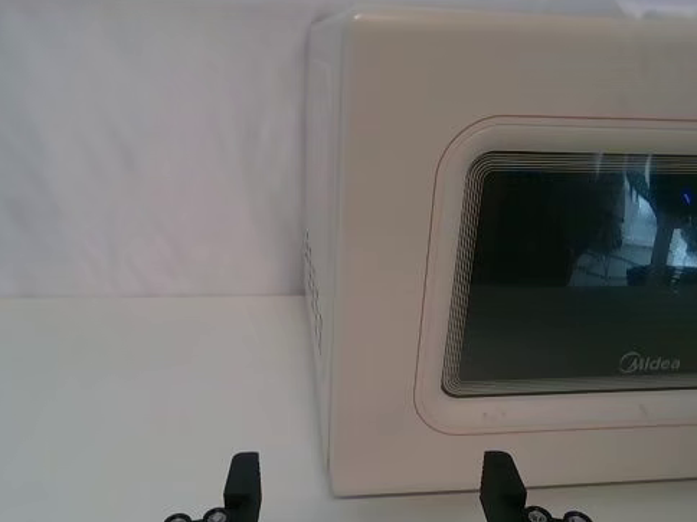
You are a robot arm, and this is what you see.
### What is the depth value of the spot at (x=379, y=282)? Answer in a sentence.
The spot at (x=379, y=282) sits 253 mm from the camera.

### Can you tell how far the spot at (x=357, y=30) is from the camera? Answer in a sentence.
The depth of the spot at (x=357, y=30) is 215 mm.

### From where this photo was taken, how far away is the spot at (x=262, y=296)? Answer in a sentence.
In this image, the depth of the spot at (x=262, y=296) is roughly 562 mm.

